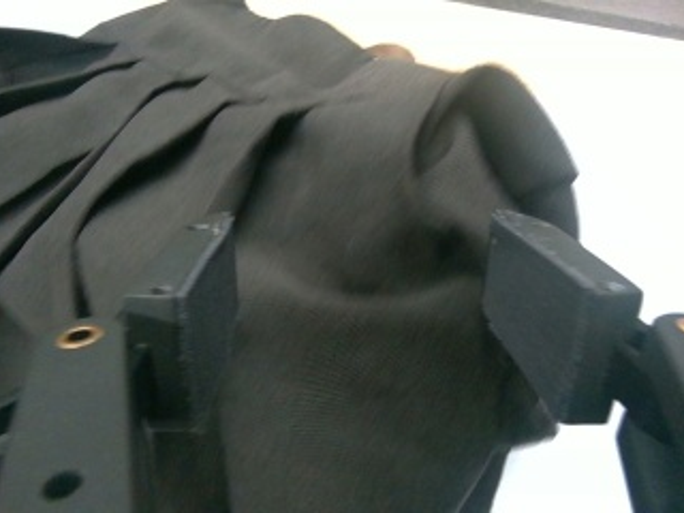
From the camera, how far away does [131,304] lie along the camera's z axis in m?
0.072

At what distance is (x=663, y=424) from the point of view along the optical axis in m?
0.069

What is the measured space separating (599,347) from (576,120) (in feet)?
0.837

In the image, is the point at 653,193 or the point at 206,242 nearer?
the point at 206,242

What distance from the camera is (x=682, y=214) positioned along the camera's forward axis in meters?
0.253

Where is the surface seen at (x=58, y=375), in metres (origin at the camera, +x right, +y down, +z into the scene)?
(-0.039, 0.017, 0.063)

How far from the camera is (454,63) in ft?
1.100

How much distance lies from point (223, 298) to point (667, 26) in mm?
1645

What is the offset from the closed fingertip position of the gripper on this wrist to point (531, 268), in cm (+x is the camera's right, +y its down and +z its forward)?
(3.2, -0.4, -1.8)

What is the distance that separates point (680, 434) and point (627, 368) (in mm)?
16

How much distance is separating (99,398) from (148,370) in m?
0.015

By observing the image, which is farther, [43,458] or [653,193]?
[653,193]

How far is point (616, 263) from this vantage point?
244 mm

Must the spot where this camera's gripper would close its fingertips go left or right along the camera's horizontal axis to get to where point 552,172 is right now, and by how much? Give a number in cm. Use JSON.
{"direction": "right", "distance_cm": 6.5}

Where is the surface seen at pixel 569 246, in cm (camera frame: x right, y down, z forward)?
(4.5, -0.2, 9.4)

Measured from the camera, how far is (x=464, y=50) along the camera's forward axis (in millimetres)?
339

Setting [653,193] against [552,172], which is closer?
[552,172]

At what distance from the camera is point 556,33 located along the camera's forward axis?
0.337m

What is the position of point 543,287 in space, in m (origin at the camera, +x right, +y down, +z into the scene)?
(0.039, 0.006, 0.090)

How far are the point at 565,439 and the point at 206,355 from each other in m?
0.184

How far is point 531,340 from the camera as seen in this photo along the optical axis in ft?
0.311

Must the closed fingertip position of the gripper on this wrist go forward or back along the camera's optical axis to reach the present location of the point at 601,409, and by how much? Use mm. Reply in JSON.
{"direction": "back", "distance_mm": 29}

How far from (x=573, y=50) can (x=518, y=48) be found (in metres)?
0.037

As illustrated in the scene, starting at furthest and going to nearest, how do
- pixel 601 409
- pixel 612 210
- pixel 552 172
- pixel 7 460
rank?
pixel 612 210 > pixel 552 172 > pixel 601 409 > pixel 7 460

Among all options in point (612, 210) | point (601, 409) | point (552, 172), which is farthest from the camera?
point (612, 210)

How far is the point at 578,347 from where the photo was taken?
0.268 ft

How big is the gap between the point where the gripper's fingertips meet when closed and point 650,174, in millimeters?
236
